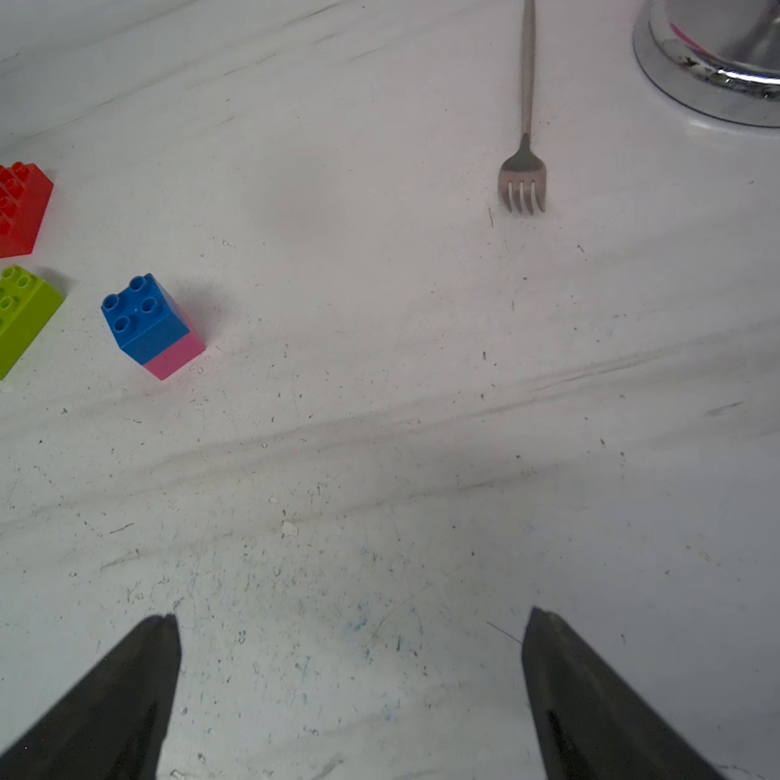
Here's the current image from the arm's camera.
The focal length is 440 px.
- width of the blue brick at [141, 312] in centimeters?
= 3.5
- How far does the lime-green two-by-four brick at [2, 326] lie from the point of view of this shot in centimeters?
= 27.1
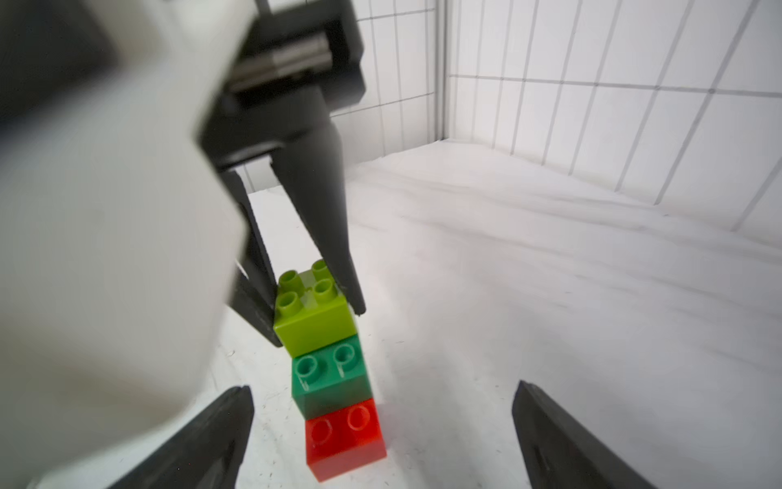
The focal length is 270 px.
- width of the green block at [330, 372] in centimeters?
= 3.3
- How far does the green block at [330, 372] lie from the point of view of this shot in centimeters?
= 12.2
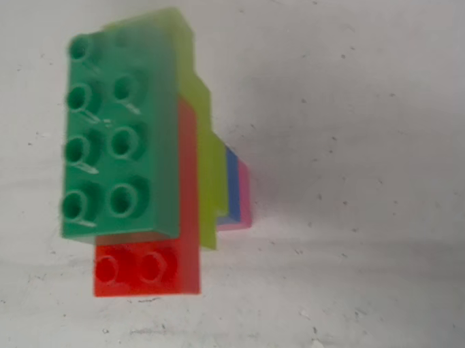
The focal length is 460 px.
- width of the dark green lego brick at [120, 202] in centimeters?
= 3.5
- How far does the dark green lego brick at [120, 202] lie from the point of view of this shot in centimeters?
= 13.5
